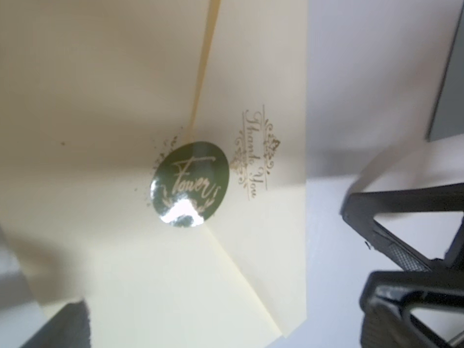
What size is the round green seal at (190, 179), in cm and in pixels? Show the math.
Physical span: about 3.2 cm
Edges: (173, 225), (206, 141)
Span in pixels = sqrt((206 - 173)^2 + (225 - 141)^2) = 90 px
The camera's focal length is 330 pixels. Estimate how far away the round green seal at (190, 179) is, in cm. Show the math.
Depth = focal length * physical span / span in pixels = 330 * 3.2 / 90 = 11.7 cm
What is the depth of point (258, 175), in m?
0.133
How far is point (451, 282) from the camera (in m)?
0.113
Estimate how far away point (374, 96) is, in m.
0.154
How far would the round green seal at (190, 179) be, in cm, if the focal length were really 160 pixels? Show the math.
Depth = focal length * physical span / span in pixels = 160 * 3.2 / 90 = 5.7 cm
